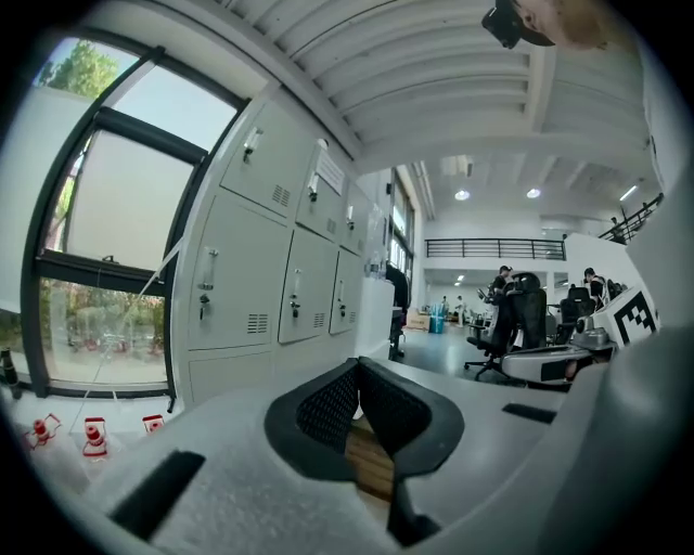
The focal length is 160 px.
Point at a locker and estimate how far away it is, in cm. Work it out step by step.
Location: (309, 278)
Edges: (302, 339), (315, 234)
Apparent size = √((315 − 302)² + (339 − 234)²) = 106 px
Real size ≈ 44.3 cm
Depth = focal length × real size ÷ apparent size = 160 × 44.3 ÷ 106 = 66.9 cm
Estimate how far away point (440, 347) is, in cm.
271.5
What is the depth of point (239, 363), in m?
0.414
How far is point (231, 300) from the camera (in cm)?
40.8
